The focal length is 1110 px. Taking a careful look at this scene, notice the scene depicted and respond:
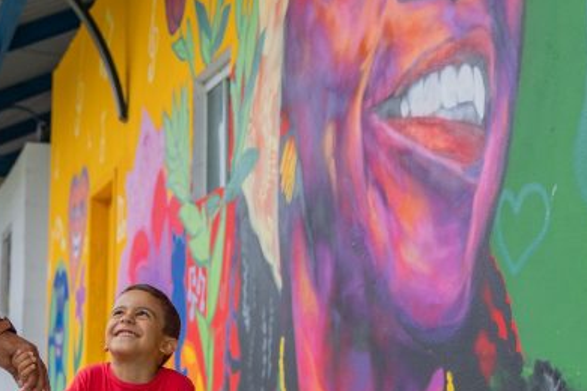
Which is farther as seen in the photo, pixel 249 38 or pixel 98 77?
pixel 98 77

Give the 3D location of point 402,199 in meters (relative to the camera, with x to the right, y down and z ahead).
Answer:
(0.29, 0.01, 2.99)

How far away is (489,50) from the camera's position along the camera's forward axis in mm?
2620

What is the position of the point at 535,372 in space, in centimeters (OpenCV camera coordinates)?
(49, 37, 236)

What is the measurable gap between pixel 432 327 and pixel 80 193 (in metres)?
6.20

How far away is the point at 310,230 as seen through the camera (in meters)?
3.66

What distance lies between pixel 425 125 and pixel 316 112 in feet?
2.71

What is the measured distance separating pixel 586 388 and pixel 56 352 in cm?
774

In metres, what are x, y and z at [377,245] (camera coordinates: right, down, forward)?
(0.23, 0.14, 3.14)

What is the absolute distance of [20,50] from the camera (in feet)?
37.8

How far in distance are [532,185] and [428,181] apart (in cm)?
49

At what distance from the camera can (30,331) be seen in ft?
36.7

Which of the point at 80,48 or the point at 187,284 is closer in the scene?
the point at 187,284

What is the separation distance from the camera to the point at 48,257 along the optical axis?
1026 centimetres

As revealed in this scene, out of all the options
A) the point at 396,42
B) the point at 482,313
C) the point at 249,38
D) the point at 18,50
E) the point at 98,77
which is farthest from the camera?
the point at 18,50

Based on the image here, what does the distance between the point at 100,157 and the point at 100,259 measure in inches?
29.6

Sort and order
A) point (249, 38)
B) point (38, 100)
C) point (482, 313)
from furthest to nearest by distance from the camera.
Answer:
point (38, 100) > point (249, 38) > point (482, 313)

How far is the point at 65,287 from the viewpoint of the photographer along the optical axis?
9.00m

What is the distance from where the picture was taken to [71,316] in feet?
28.4

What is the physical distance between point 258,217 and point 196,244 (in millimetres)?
972

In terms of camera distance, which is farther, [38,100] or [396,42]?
[38,100]

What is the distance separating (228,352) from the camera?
457cm

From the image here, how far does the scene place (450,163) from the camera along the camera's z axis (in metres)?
2.76
